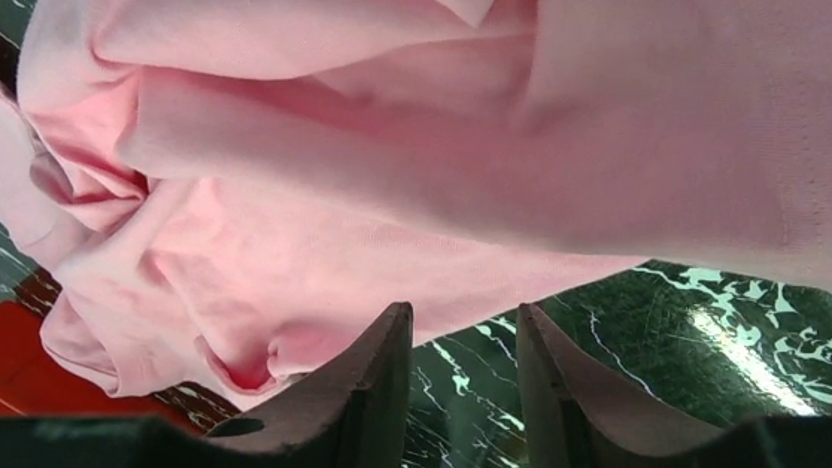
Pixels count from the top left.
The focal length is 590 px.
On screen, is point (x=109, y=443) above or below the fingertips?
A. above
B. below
B
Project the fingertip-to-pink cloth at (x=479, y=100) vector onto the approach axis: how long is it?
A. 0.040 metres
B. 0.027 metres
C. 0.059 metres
C
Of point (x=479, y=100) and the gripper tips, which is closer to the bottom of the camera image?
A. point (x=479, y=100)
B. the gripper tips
B
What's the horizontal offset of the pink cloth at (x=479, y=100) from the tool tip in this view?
Right by 0.005 metres
